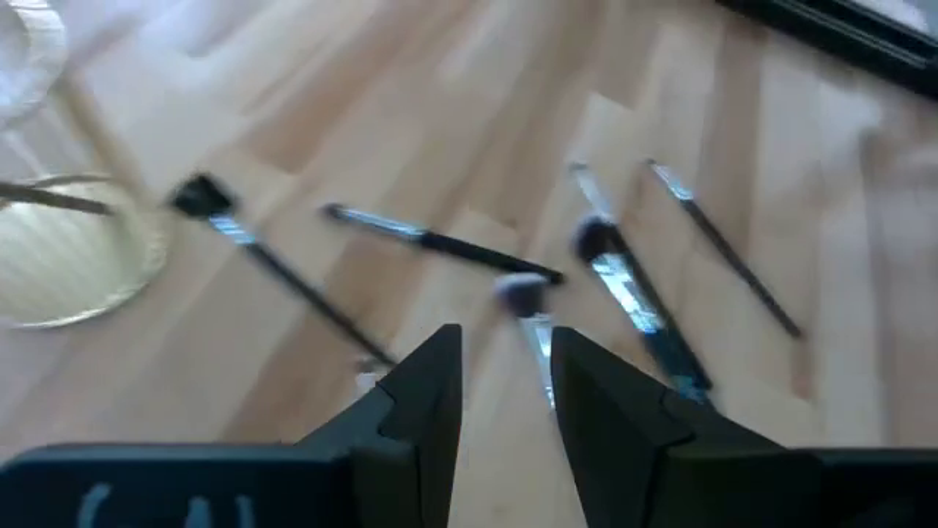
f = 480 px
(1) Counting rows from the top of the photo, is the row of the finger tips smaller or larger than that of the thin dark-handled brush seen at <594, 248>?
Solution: The row number is larger for the finger tips.
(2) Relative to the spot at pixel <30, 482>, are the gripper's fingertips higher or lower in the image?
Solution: In the image, the gripper's fingertips appear higher than the spot at pixel <30, 482>.
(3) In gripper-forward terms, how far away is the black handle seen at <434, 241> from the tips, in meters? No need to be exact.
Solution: The black handle seen at <434, 241> is 0.14 meters ahead.
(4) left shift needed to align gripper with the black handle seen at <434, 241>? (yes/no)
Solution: Yes
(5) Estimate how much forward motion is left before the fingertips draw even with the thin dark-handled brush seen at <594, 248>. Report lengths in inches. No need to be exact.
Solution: Approximately 6 inches.
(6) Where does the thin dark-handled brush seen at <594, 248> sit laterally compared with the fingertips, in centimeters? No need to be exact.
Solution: 6 centimeters to the right, approximately.
